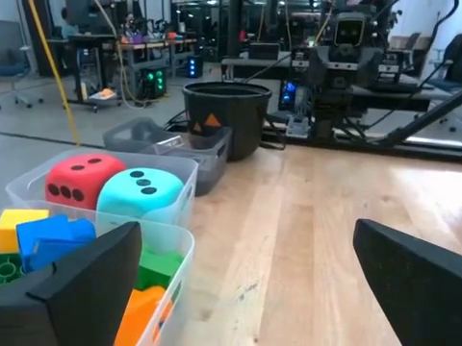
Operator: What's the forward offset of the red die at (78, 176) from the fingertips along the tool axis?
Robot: 9.7 in
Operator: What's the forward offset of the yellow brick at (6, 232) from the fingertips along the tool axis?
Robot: 5.4 in
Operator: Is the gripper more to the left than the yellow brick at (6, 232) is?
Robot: no
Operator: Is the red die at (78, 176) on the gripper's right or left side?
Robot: left
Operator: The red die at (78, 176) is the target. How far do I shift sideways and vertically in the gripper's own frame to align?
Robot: left by 6.8 in and down by 2.7 in
